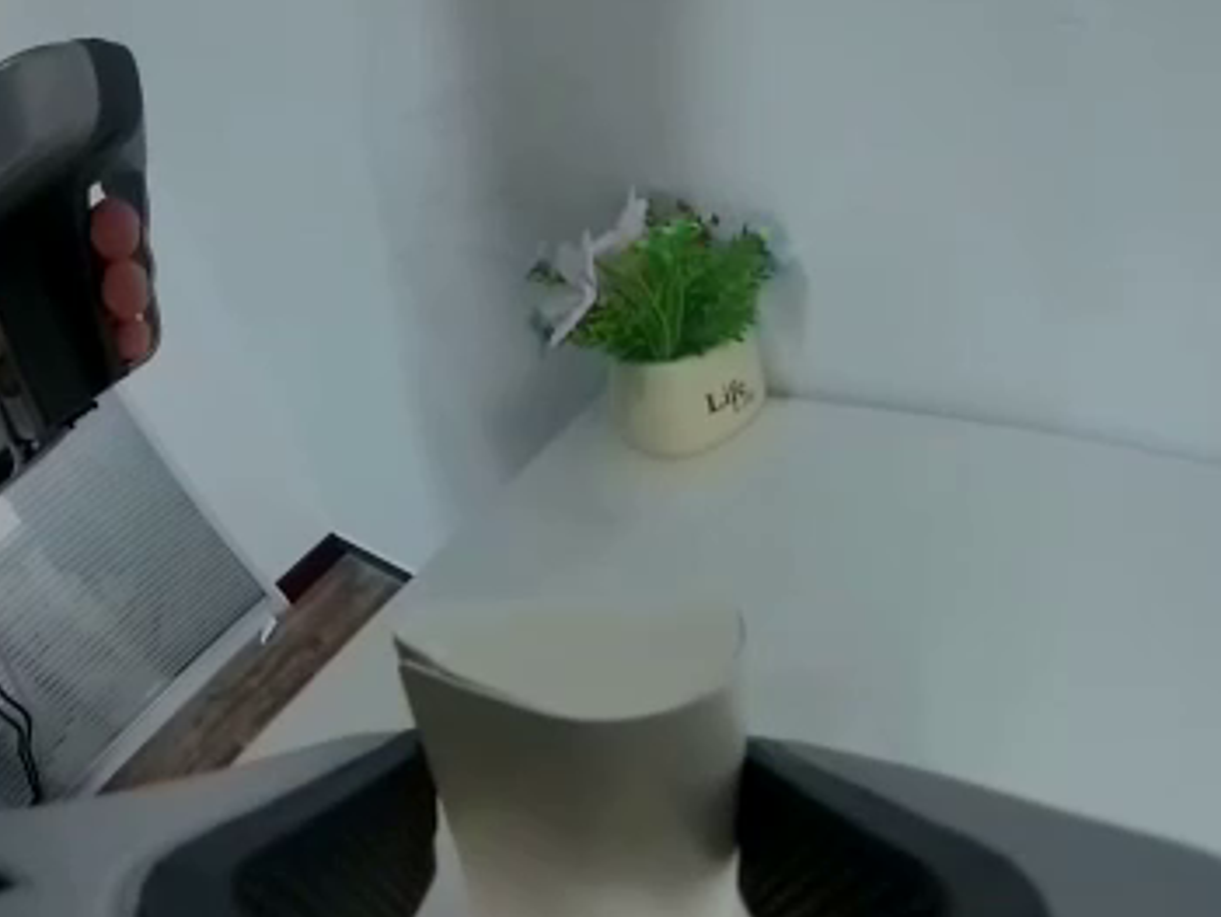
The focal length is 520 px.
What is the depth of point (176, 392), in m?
1.098
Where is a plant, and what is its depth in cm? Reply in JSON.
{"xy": [671, 284], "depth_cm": 32.0}
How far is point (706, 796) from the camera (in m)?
0.079
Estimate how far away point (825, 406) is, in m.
0.400
